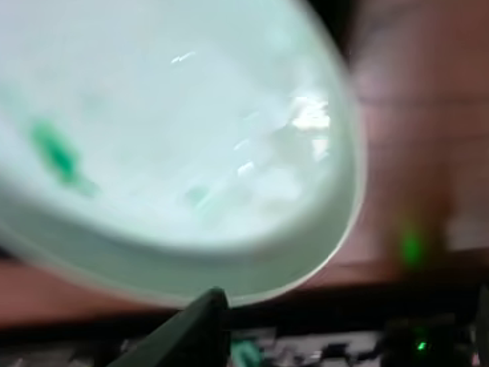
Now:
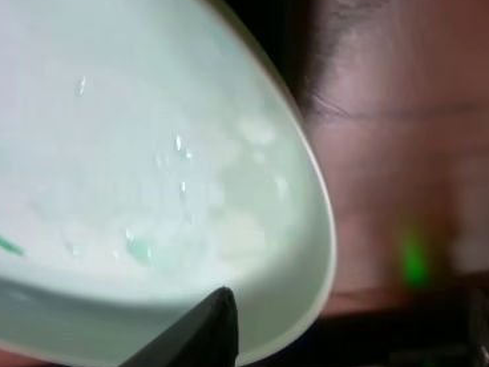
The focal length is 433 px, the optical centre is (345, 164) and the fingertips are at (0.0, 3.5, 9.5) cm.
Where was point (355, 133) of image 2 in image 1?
[374, 117]
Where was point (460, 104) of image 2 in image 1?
[459, 97]
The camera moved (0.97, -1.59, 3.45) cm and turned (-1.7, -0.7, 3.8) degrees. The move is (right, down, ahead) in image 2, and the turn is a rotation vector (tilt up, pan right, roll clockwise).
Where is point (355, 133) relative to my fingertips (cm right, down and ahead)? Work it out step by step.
Match in image 1: (374, 117)
Lens distortion: small
Corrected for the turn = (374, 117) rotated by (1.7, 0.7, -3.8) degrees = (376, 102)
Parallax in y = 102 - 133 = -31 px
Pixels from centre = 102 - 164 = -62 px
Depth = (focal length × move down - pixels from centre × move ahead) / parallax = (433 × (-1.59) - (-62) × 3.45) / (-31) = (-688.47 - (-213.9)) / (-31) = -474.57 / (-31) = 15.3 cm
Right of the camera = (x - centre x) × depth / focal length = (355 - 345) × 15.3 / 433 = 0.4 cm
Down from the camera = (y - centre y) × depth / focal length = (133 - 164) × 15.3 / 433 = -1.1 cm
Offset = (right, down, depth) - fingertips = (0.4, -1.1, 15.3) - (0.0, 3.5, 9.5) = (0.4, -4.6, 5.8) cm
If I closed now, would that point be between the fingertips? no
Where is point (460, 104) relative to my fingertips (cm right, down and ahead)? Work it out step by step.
Match in image 1: (459, 97)
Lens distortion: small
Corrected for the turn = (459, 97) rotated by (1.7, 0.7, -3.8) degrees = (460, 76)
Parallax in y = 76 - 104 = -28 px
Pixels from centre = 76 - 164 = -88 px
Depth = (focal length × move down - pixels from centre × move ahead) / parallax = (433 × (-1.59) - (-88) × 3.45) / (-28) = (-688.47 - (-303.6)) / (-28) = -384.87 / (-28) = 13.7 cm
Right of the camera = (x - centre x) × depth / focal length = (460 - 345) × 13.7 / 433 = 3.6 cm
Down from the camera = (y - centre y) × depth / focal length = (104 - 164) × 13.7 / 433 = -1.9 cm
Offset = (right, down, depth) - fingertips = (3.6, -1.9, 13.7) - (0.0, 3.5, 9.5) = (3.6, -5.4, 4.2) cm
If I closed now, would that point be between the fingertips? no
